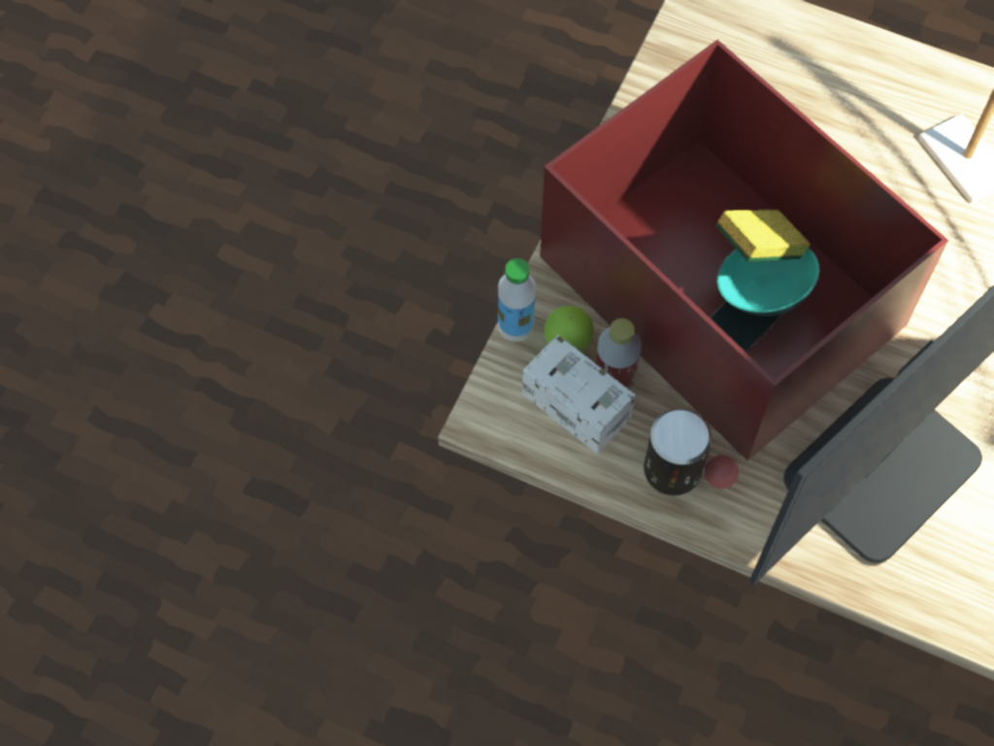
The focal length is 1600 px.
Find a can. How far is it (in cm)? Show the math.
Location: (677, 452)
Edge pixels: (647, 445), (704, 459)
Size in the image = √((704 - 647)² + (459 - 445)²) = 59 px
Physical size ≈ 7.1 cm
Distance from the camera = focal length × physical size / size in the image = 1600 × 7.1 / 59 = 192.5 cm
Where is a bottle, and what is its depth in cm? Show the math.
Location: (619, 352)
Edge pixels: (597, 349), (639, 356)
Size in the image = √((639 - 597)² + (356 - 349)²) = 43 px
Physical size ≈ 5.3 cm
Distance from the camera = focal length × physical size / size in the image = 1600 × 5.3 / 43 = 197.2 cm
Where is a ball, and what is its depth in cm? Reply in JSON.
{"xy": [721, 471], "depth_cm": 199.2}
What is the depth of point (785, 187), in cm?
214.8
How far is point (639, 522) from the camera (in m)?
2.008
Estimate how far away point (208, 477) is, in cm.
297.9
